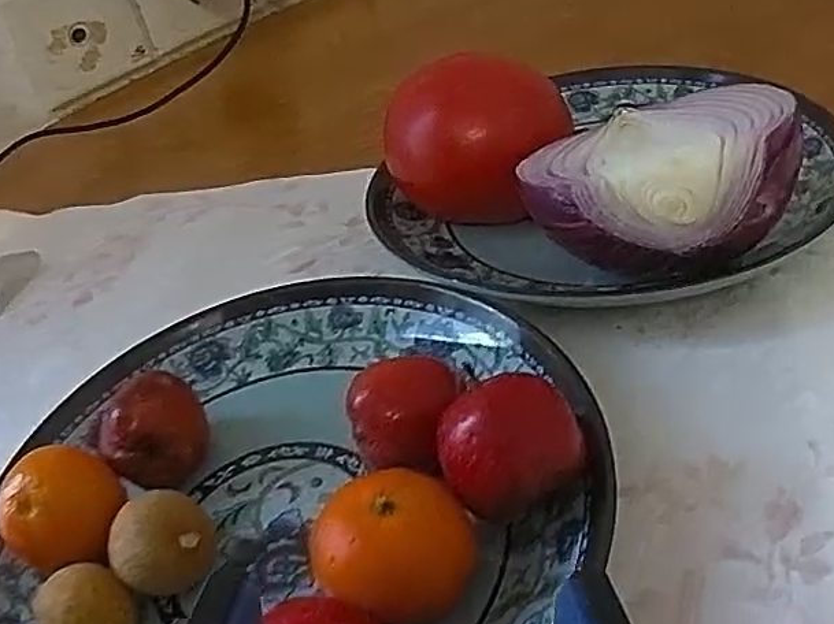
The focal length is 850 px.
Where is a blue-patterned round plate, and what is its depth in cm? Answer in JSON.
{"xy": [270, 363], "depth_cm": 25.7}
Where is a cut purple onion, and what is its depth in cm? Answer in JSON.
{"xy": [681, 184], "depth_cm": 20.2}
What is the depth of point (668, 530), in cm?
18.8
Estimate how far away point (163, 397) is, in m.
0.221
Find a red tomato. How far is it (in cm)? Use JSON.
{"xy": [467, 115], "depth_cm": 26.5}
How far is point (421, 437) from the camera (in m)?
0.192
